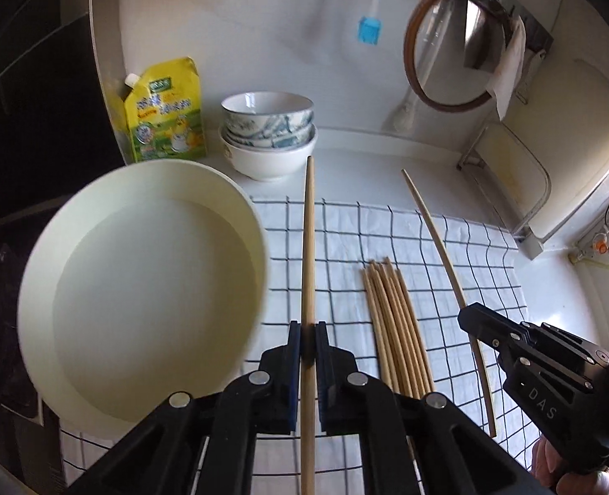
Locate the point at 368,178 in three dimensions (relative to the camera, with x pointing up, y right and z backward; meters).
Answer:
(0.120, 0.109, -0.417)

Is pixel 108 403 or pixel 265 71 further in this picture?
pixel 265 71

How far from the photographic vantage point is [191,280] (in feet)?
0.788

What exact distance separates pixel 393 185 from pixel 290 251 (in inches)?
9.28

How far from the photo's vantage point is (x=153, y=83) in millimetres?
276

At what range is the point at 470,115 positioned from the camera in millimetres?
401

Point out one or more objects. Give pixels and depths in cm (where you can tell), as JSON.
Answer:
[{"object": "metal-framed rack", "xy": [512, 181], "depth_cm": 36.5}, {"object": "round-framed mirror", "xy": [453, 48]}, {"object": "large white basin", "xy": [141, 298], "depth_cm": 21.9}, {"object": "checked cloth", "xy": [474, 252], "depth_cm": 35.0}, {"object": "yellow pouch", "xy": [162, 110], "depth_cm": 30.9}]

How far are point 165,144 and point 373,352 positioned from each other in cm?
41.5

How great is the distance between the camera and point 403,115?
0.397m

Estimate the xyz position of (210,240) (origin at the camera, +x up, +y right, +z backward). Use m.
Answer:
(0.009, -0.103, -0.270)

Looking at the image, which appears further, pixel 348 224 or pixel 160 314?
pixel 348 224

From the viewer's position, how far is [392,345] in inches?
9.91

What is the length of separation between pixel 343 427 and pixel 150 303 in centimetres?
22.8

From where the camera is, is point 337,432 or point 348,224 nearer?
point 337,432

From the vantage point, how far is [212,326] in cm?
21.8

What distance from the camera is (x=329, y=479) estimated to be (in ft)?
0.542

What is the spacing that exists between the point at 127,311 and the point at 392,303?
11.40 inches

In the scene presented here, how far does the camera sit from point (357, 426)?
0.063 metres
